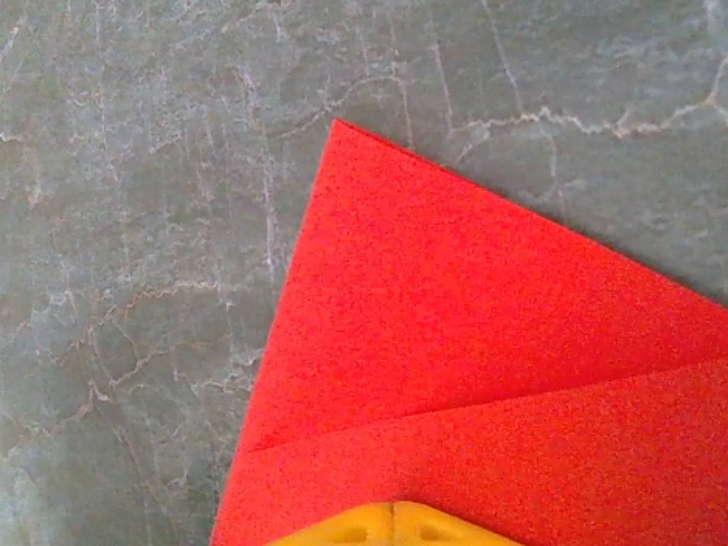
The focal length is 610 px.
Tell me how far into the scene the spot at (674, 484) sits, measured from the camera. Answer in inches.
2.5
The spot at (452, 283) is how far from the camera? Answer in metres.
0.084
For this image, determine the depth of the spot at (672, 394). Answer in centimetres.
6.4
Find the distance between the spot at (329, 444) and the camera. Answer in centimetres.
10.0
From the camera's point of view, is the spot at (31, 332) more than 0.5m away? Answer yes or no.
No.
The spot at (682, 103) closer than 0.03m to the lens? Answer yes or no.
No.
